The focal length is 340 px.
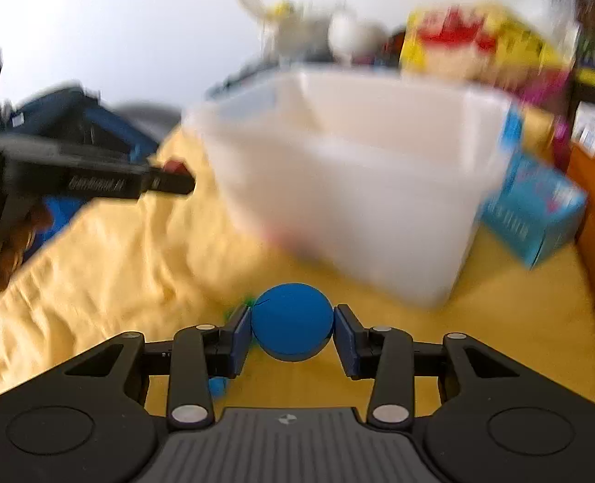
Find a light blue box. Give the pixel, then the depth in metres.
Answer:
(531, 210), 0.259 metres

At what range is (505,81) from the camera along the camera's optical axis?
1.192ft

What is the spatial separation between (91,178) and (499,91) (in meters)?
0.485

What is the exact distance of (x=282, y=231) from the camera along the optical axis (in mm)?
313

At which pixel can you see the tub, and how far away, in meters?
[365,196], 0.222 meters

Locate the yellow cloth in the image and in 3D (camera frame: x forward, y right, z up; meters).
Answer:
[112, 274], at (0.334, -0.201, -0.037)

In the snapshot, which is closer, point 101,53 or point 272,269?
point 272,269

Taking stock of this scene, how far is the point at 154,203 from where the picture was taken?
408 millimetres

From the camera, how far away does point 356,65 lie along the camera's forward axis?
1.801 ft

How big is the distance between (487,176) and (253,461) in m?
0.172

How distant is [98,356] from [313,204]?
0.205 metres

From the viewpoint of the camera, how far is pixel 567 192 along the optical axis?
260 millimetres

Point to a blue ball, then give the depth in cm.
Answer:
(292, 321), 12.4 cm

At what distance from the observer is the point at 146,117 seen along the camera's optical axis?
0.996 meters

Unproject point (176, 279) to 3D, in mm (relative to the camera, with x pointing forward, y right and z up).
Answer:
(315, -116, -37)

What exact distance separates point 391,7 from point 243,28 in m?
0.352

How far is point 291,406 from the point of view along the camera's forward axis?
0.218 m

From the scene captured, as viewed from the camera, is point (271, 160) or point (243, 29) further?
point (243, 29)

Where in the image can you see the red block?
[174,166]

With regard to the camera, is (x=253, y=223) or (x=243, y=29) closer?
(x=253, y=223)

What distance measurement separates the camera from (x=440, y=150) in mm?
327

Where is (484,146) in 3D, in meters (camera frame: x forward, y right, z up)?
(0.284, 0.179, 0.089)
